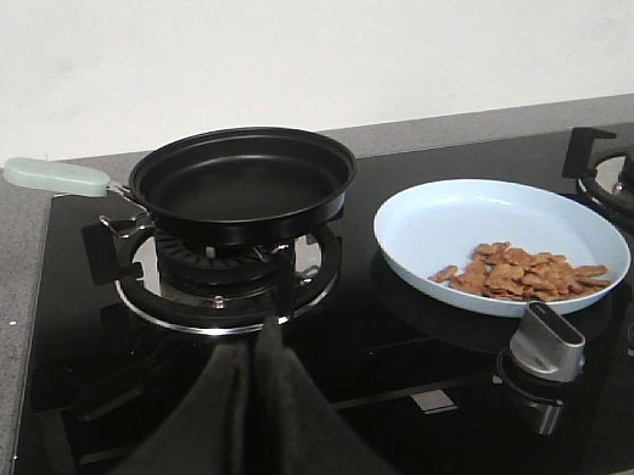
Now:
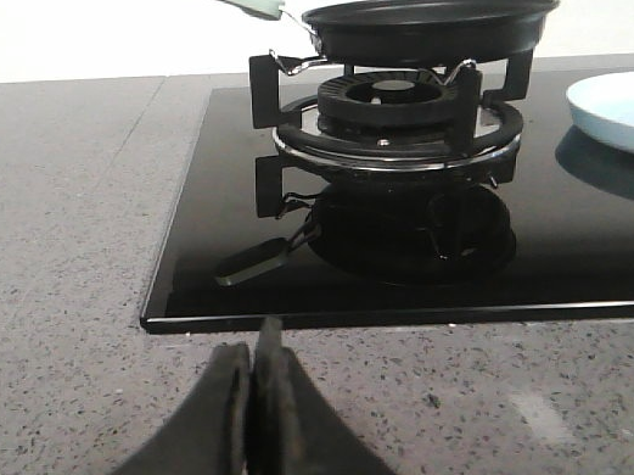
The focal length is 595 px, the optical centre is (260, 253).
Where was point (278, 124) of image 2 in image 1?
[118, 278]
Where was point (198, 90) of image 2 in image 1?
[37, 197]
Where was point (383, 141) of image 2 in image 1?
[218, 299]
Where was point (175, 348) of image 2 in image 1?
out of view
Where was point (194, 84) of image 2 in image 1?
hidden
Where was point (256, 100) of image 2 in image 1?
[93, 264]
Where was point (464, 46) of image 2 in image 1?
[277, 234]
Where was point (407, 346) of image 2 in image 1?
out of view
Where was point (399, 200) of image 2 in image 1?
hidden
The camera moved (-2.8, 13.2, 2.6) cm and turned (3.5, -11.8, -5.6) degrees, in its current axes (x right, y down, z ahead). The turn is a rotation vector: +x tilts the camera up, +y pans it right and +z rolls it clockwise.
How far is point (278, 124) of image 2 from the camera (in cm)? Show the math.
Same point in image 1: (118, 278)
Lens distortion: small
Corrected for the turn = (118, 278) rotated by (-3.5, 11.8, 5.6) degrees = (239, 306)
Shift in y = 306 − 124 = 182 px
Pixels from centre = 306 − 253 = 53 px
Depth = (focal length × move down − pixels from centre × move ahead) / shift = (595 × 13.2 − 53 × 2.6) / 182 = (7854 − 137.8) / 182 = 7716.2 / 182 = 42.4 cm
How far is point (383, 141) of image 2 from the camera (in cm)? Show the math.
Same point in image 1: (218, 299)
Lens distortion: small
Corrected for the turn = (218, 299) rotated by (-3.5, 11.8, 5.6) degrees = (335, 338)
Shift in y = 338 − 141 = 197 px
Pixels from centre = 338 − 253 = 85 px
Depth = (focal length × move down − pixels from centre × move ahead) / shift = (595 × 13.2 − 85 × 2.6) / 197 = (7854 − 221) / 197 = 7633 / 197 = 38.7 cm
